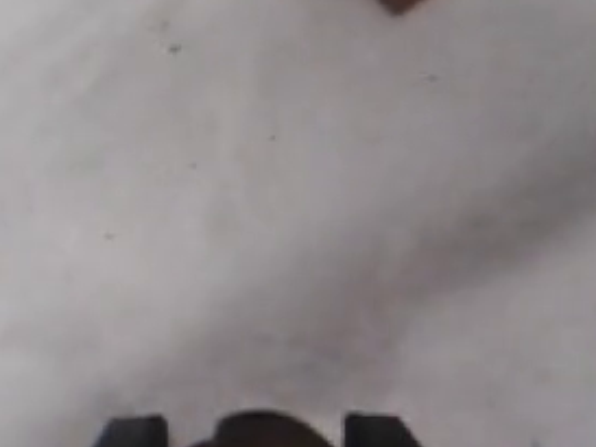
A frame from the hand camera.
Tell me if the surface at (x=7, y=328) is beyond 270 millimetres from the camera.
no

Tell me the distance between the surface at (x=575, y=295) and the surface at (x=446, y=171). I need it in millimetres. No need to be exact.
26 millimetres

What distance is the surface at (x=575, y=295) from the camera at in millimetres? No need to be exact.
156 millimetres

